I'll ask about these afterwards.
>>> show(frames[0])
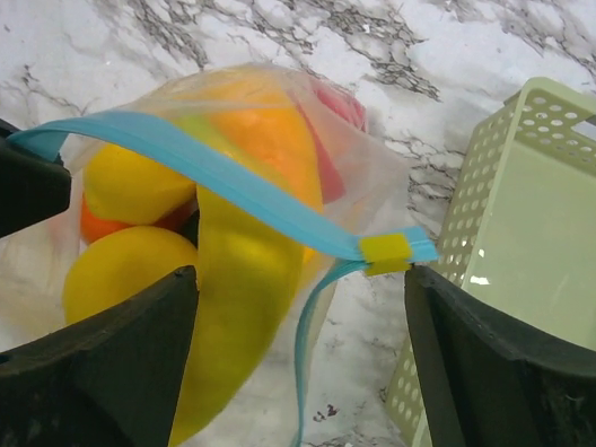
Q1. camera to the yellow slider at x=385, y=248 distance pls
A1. 129 mm

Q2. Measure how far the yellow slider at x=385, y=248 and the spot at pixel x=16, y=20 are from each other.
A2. 367 mm

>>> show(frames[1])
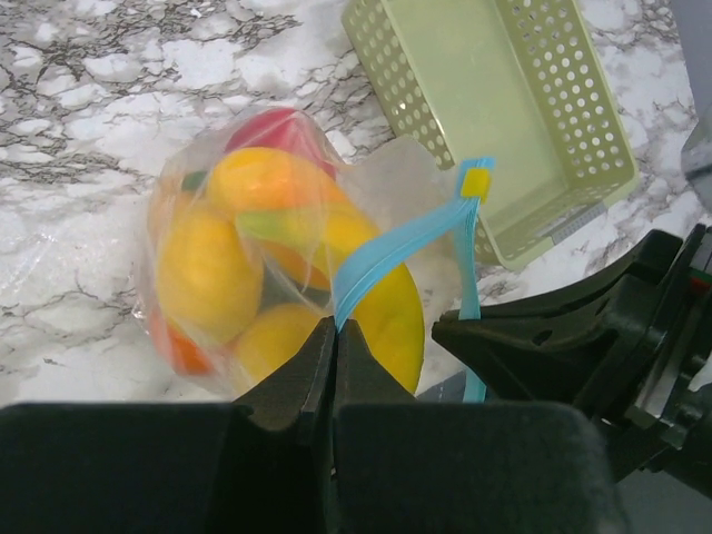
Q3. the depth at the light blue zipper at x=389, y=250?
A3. 143 mm

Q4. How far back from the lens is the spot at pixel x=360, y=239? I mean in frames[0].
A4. 132 mm

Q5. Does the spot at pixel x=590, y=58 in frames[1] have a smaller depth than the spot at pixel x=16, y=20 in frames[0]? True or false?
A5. false

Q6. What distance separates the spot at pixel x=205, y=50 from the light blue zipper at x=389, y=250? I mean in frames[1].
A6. 323 mm

